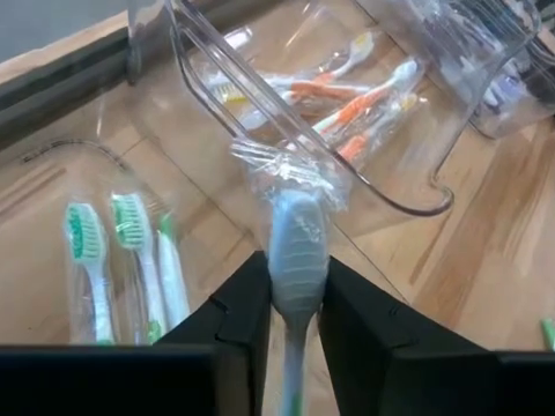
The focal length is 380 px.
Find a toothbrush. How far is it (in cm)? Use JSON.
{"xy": [83, 225], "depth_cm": 18.0}
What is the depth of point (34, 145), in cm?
19.2
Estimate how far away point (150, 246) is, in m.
0.191
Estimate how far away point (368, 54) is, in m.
0.330
